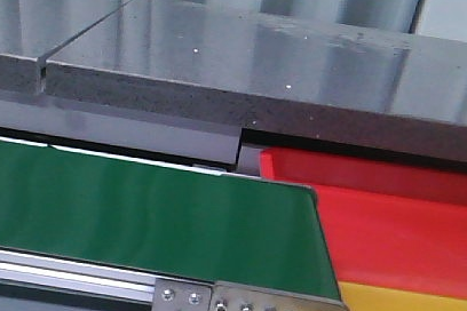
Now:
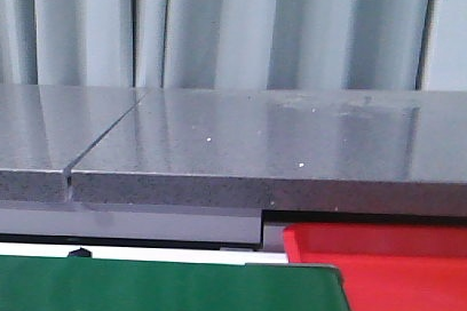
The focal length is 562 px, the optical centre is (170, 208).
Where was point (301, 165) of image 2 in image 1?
[288, 87]
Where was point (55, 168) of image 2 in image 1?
[29, 56]
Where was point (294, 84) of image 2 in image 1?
[288, 11]
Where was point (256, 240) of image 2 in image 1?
[231, 161]
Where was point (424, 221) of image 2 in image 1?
[401, 158]
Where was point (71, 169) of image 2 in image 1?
[46, 59]
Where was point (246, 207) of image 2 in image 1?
[226, 123]
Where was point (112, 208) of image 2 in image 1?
[86, 108]
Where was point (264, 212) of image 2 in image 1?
[244, 131]
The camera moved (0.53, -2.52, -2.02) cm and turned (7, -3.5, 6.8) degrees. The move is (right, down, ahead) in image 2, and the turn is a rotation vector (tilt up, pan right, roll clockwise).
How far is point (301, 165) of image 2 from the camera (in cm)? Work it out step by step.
Same point in image 1: (288, 87)
Lens distortion: small
Without the rotation = (288, 87) rotated by (-7, 3.5, -6.8) degrees = (310, 141)
Shift in y = 141 - 165 = -24 px
Pixels from centre = 141 - 208 = -67 px
Depth = (focal length × move down - pixels from centre × move ahead) / shift = (562 × (-2.52) - (-67) × (-2.02)) / (-24) = (-1416.24 - 135.34) / (-24) = -1551.58 / (-24) = 64.6 cm
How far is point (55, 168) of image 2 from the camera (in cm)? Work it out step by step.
Same point in image 1: (29, 56)
Lens distortion: small
Without the rotation = (29, 56) rotated by (-7, 3.5, -6.8) degrees = (55, 144)
Shift in y = 144 - 168 = -24 px
Pixels from centre = 144 - 208 = -64 px
Depth = (focal length × move down - pixels from centre × move ahead) / shift = (562 × (-2.52) - (-64) × (-2.02)) / (-24) = (-1416.24 - 129.28) / (-24) = -1545.52 / (-24) = 64.4 cm
